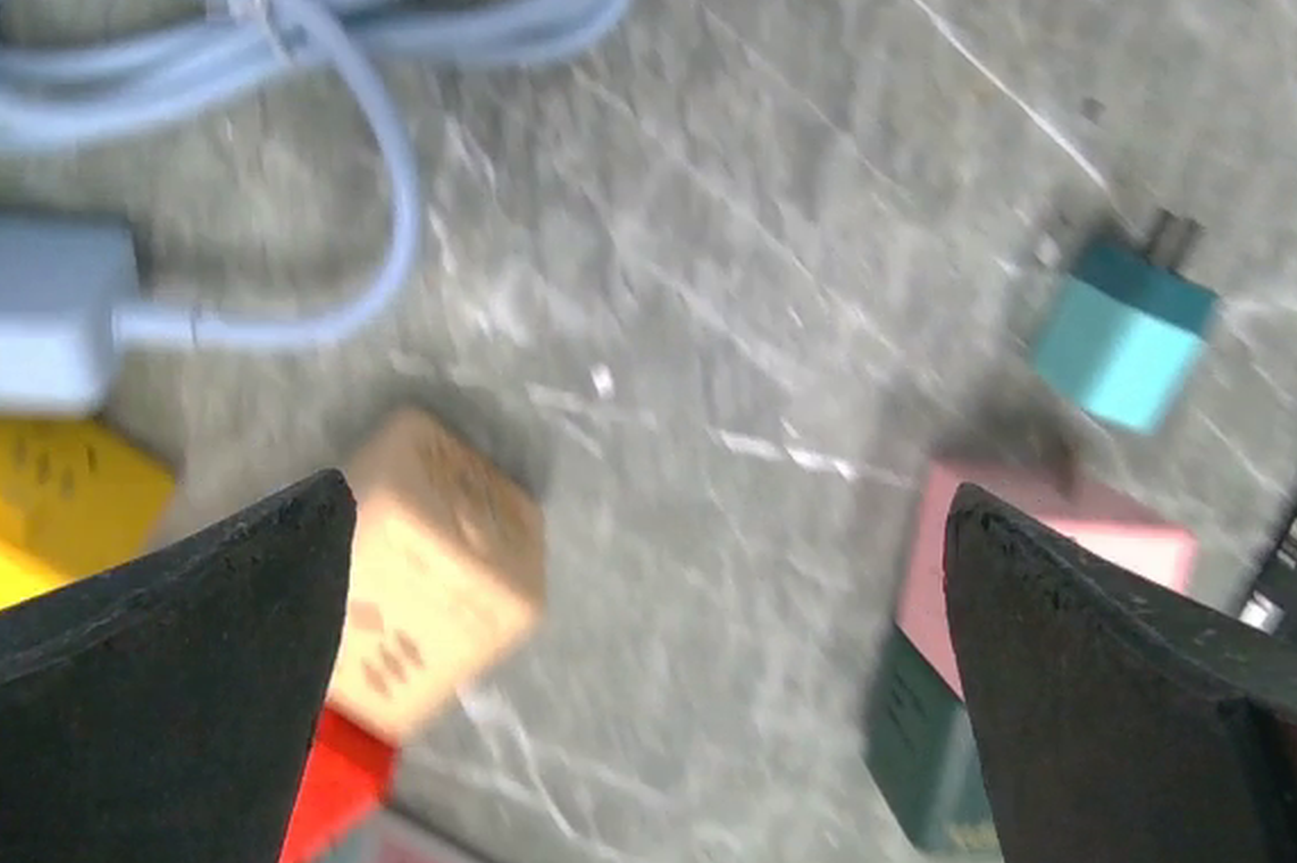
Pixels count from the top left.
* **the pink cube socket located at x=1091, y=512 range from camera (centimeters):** 28
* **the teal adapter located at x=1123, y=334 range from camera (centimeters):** 27
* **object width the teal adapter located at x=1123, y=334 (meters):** 0.04
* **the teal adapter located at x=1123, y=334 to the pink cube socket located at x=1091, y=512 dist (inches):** 2
